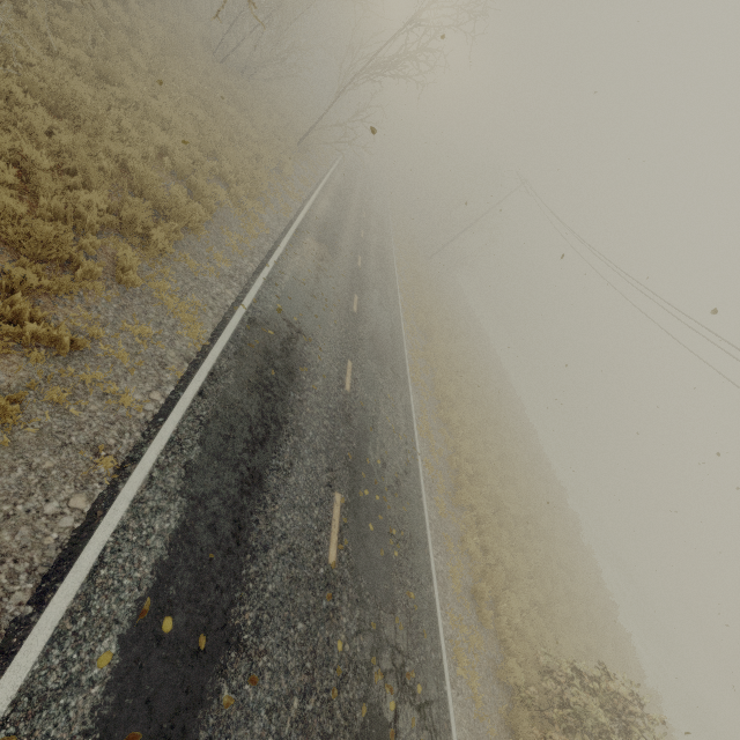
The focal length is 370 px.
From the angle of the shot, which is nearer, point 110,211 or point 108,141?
point 110,211

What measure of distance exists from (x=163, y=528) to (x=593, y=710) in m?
10.0

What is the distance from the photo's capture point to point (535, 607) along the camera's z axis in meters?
12.9

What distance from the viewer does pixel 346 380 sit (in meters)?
11.0

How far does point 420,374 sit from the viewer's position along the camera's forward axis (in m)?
17.6

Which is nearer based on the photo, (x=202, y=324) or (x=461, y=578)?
(x=202, y=324)

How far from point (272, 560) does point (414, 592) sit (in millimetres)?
3973

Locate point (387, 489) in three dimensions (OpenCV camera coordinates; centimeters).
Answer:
(47, 311, 961)

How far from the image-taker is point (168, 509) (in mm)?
5141

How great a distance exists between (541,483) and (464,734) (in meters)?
18.6

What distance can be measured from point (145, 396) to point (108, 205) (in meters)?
4.27

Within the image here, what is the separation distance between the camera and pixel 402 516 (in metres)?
9.52

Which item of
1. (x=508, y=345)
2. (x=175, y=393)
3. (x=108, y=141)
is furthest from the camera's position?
(x=508, y=345)

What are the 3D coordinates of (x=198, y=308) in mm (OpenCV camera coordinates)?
(-3700, -1333, 7973)

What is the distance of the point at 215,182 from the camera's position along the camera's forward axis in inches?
480

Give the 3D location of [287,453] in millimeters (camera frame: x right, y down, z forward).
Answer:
(-1664, 1687, 7445)

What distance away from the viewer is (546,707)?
380 inches

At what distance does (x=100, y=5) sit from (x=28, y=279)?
43.3ft

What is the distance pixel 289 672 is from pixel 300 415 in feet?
15.1

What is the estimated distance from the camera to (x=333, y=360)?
11141mm

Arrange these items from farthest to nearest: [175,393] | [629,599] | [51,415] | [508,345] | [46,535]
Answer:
[508,345] → [629,599] → [175,393] → [51,415] → [46,535]

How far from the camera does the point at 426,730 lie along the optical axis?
254 inches

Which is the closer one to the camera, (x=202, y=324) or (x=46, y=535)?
(x=46, y=535)
